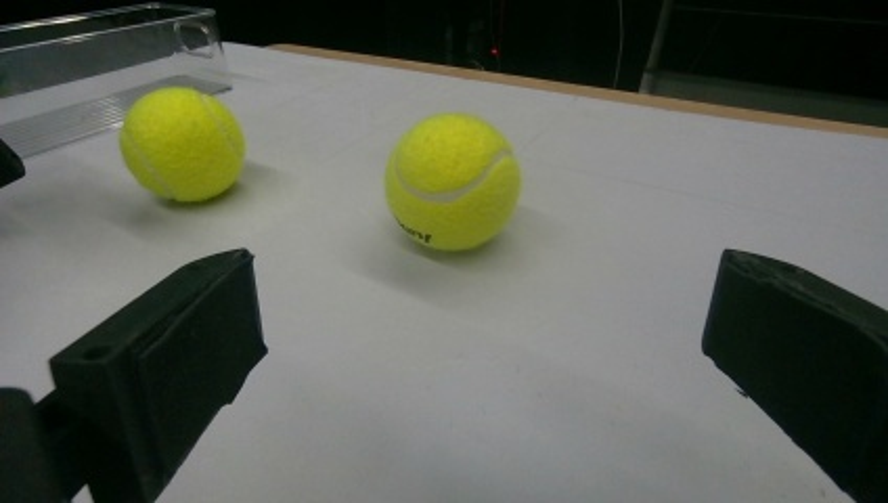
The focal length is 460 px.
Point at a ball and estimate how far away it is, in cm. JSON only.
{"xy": [451, 170], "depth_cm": 19.5}
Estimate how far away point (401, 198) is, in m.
0.208
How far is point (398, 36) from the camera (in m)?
1.469
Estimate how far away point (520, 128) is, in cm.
37.0
